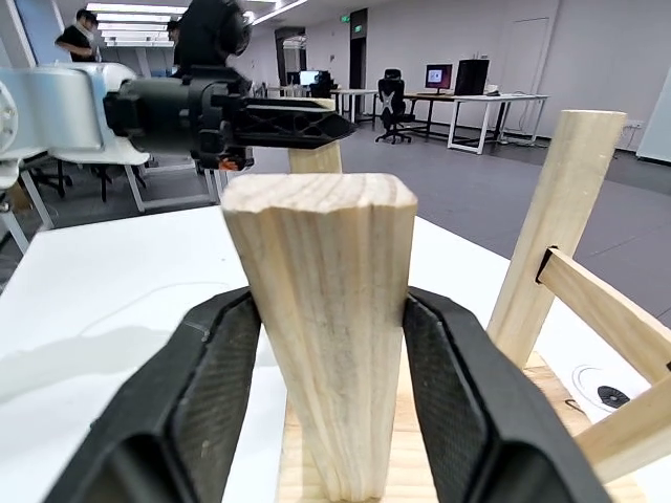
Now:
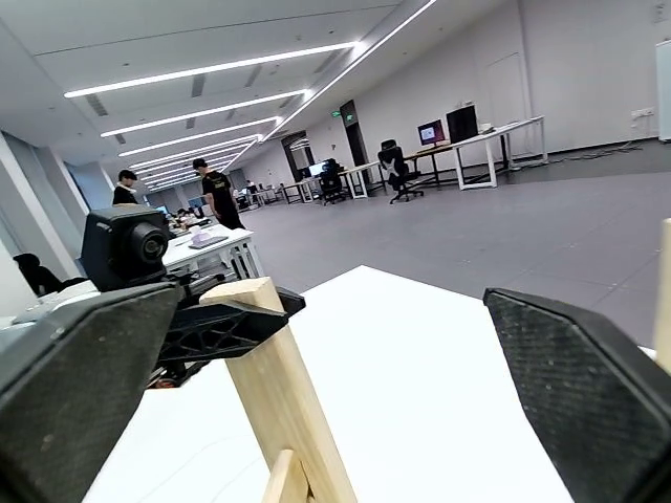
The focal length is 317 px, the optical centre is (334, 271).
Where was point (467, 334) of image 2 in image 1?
[450, 267]
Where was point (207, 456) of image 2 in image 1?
hidden
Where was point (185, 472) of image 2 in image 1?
[160, 329]
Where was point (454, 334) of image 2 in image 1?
[439, 265]
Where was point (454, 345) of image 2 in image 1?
[438, 274]
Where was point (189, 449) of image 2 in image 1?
[164, 310]
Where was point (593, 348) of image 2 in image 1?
on the gripper
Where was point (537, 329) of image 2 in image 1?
on the gripper
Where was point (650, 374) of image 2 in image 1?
on the gripper
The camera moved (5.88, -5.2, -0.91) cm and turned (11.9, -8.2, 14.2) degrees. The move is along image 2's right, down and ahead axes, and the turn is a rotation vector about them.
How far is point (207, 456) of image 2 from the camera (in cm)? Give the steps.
In image 1: hidden, so can't triangulate
Depth by eye: about 38.6 cm
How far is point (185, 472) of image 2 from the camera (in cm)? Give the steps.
In image 1: (160, 329)
Lens distortion: small
Corrected for the turn = (160, 329) rotated by (-11.9, 8.2, -14.2) degrees = (232, 431)
Disparity in x = 232 - 185 = 47 px
Pixels from centre = 232 - 334 = -102 px
Depth = (focal length * move right - pixels from centre * move ahead) / disparity = (317 * 5.88 - (-102) * (-0.91)) / 47 = (1863.96 - 92.82) / 47 = 1771.14 / 47 = 37.7 cm
